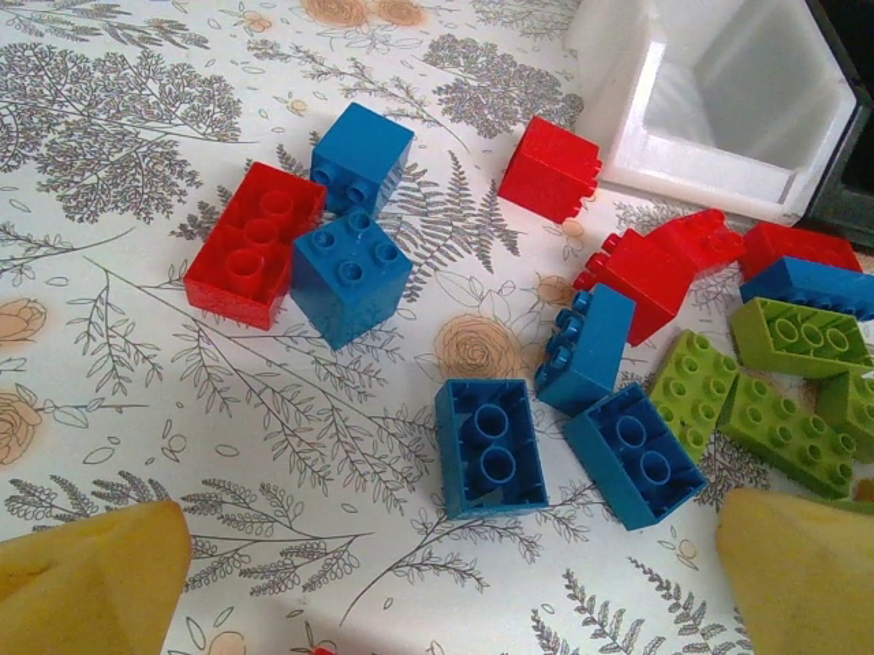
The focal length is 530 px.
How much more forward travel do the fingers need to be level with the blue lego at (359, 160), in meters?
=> 0.164 meters
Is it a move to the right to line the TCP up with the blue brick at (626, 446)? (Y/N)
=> Y
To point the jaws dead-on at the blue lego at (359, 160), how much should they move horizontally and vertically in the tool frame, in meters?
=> 0.037 meters left, 0.038 meters up
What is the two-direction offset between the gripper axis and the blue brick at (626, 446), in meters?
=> 0.069 meters right, 0.059 meters down
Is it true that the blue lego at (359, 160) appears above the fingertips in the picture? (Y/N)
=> Y
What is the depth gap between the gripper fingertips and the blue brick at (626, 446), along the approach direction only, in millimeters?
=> 96 millimeters
